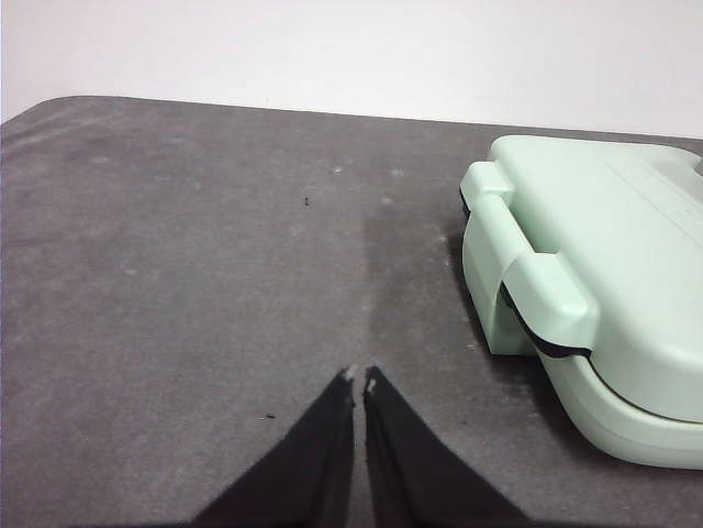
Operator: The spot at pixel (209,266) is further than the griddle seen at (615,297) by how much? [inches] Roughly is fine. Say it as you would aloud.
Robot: Six inches.
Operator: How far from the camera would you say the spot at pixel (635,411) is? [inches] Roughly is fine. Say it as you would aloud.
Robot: Eight inches.
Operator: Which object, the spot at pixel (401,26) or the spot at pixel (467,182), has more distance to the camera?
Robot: The spot at pixel (401,26).
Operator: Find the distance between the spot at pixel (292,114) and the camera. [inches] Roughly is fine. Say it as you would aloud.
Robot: Twenty-six inches.
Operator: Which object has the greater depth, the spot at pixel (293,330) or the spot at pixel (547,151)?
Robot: The spot at pixel (547,151).
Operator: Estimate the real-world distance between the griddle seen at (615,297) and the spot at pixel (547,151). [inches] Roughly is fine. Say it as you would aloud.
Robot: Seven inches.
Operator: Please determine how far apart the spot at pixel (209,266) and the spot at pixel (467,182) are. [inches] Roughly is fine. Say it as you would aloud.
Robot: Eight inches.
